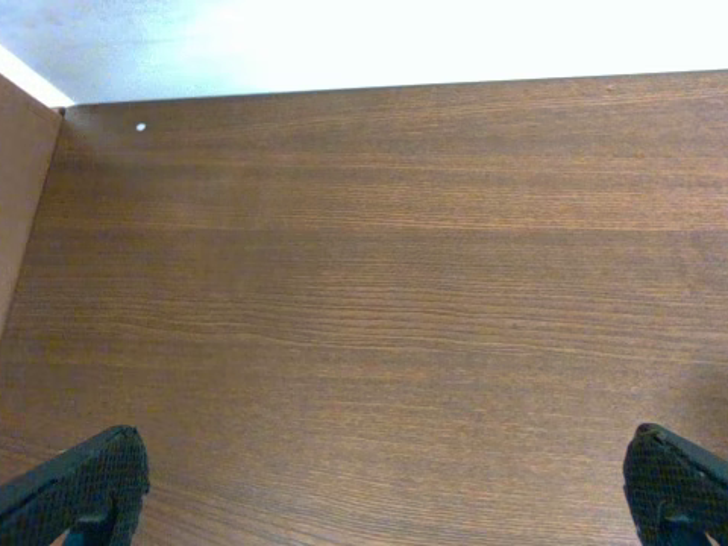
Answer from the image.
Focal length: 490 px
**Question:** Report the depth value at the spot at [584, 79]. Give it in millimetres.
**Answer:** 436 millimetres

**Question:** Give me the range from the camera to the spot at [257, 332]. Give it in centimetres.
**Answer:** 43.8 centimetres

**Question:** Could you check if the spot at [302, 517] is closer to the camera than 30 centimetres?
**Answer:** No

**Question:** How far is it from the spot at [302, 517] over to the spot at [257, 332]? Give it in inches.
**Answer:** 6.1 inches

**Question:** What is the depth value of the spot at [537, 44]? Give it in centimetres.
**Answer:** 41.2 centimetres

